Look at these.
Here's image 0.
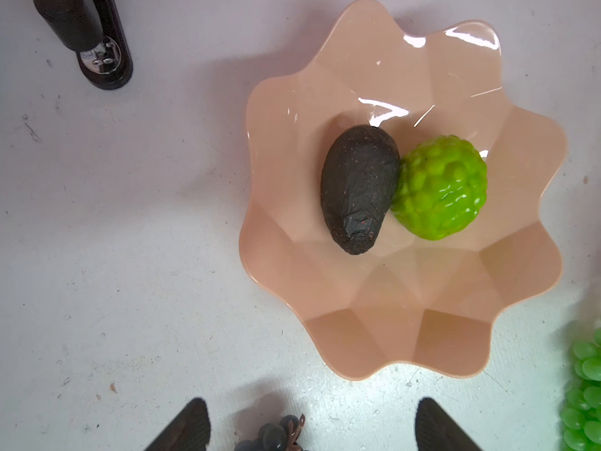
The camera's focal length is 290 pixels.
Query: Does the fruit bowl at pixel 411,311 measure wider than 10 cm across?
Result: yes
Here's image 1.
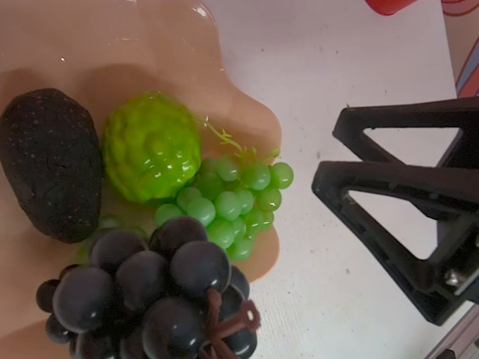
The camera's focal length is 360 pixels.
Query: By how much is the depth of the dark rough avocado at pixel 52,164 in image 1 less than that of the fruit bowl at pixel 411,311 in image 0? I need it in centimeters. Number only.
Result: 4.3
